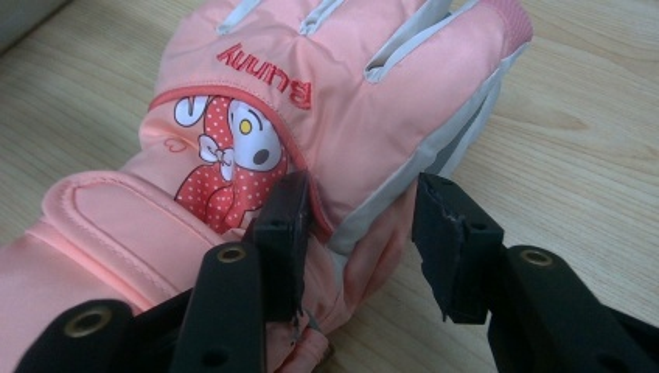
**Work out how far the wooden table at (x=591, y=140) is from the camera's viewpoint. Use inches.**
6.7 in

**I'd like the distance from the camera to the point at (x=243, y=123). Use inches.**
3.3 in

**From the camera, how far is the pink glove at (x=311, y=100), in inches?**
3.3 in

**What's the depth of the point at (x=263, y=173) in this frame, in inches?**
3.3 in

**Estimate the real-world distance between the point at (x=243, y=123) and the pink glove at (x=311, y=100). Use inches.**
0.7 in

